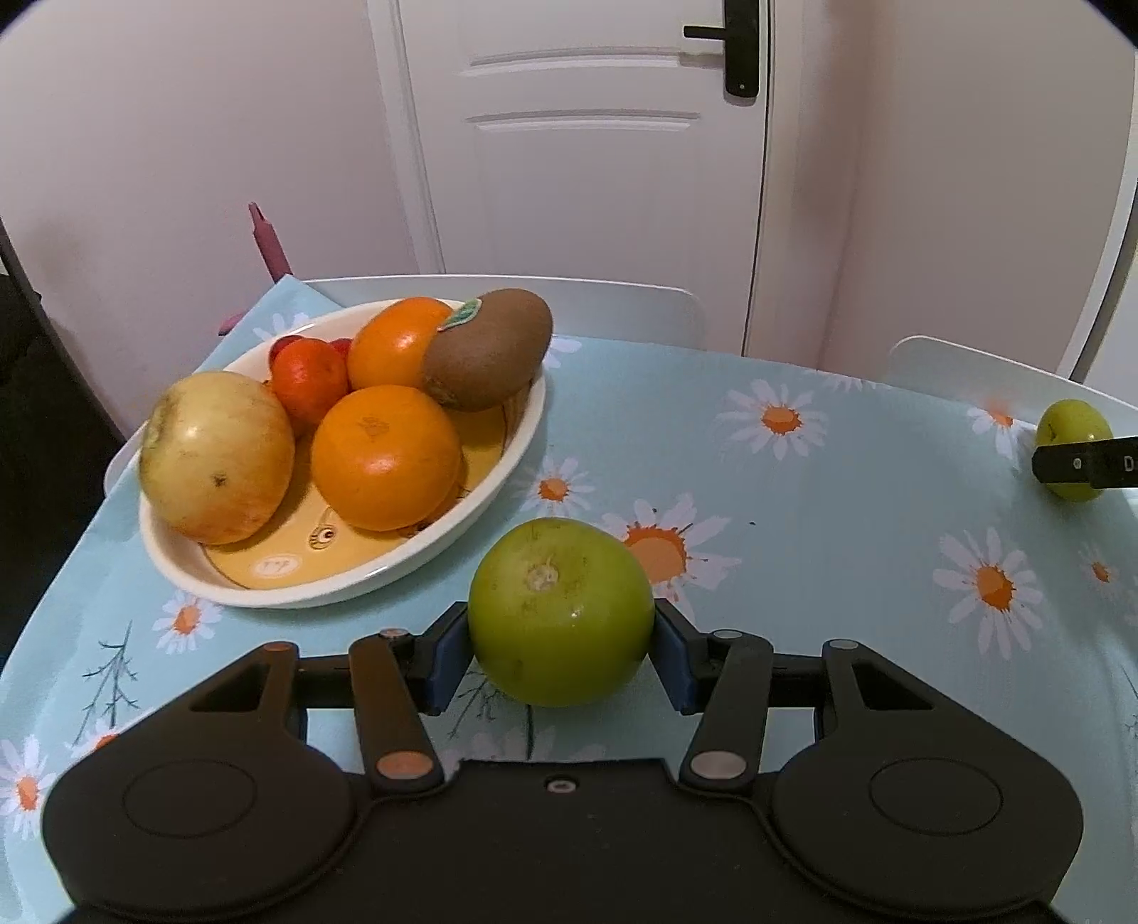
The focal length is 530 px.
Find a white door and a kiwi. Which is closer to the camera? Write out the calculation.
White door: pixel (591, 164), depth ≈ 97.2 cm
Kiwi: pixel (491, 349), depth ≈ 19.1 cm
Compare the depths: 19.1 < 97.2
Closer to the camera: kiwi
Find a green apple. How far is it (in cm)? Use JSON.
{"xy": [560, 610], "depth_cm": 11.8}
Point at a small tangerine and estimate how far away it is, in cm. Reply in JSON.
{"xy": [308, 377], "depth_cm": 21.2}
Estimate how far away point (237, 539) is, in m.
0.194
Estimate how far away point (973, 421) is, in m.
0.234
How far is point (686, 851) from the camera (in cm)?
4.7
